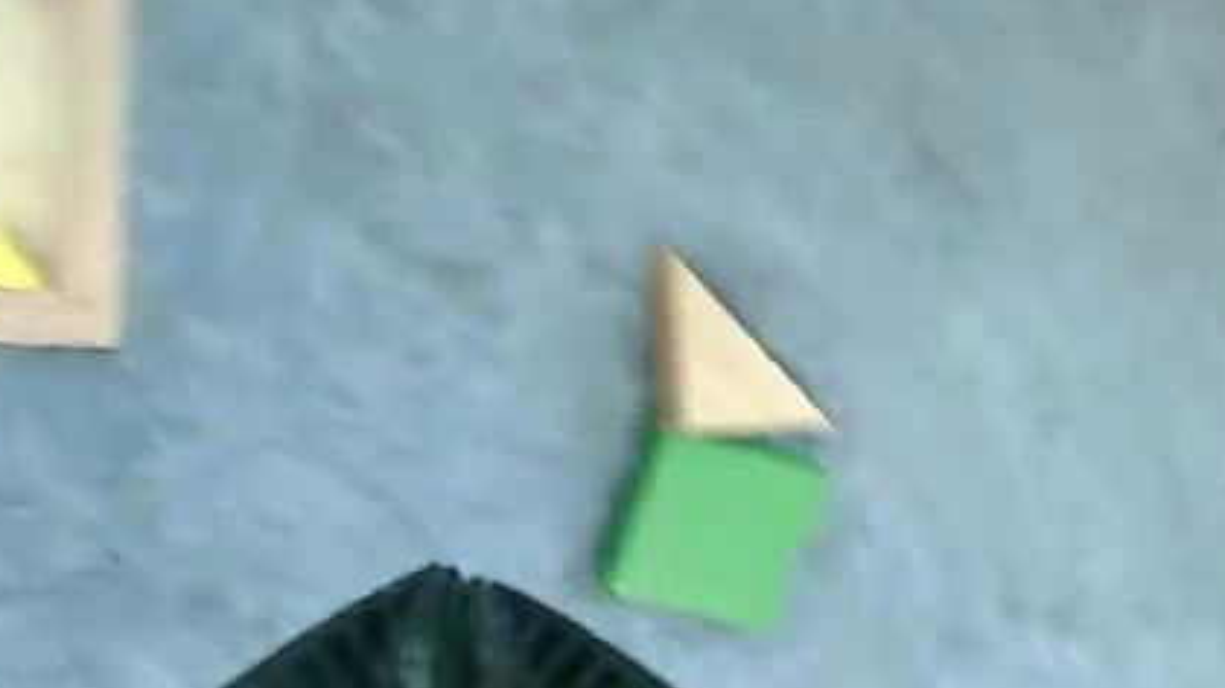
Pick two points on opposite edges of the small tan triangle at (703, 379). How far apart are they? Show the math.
True span ≈ 2.5 cm
Opposite edges: (657, 423), (751, 336)
Apparent span = √((751 - 657)² + (423 - 336)²) = 128 px
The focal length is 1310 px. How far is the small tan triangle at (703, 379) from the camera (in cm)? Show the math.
Depth = focal length × true span / apparent span = 1310 × 2.5 / 128 = 25.6 cm
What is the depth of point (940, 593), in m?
0.273
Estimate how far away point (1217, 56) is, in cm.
25.5
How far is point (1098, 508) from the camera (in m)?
0.274
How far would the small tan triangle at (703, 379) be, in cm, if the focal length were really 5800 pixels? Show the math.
Depth = focal length × true span / apparent span = 5800 × 2.5 / 128 = 113.3 cm
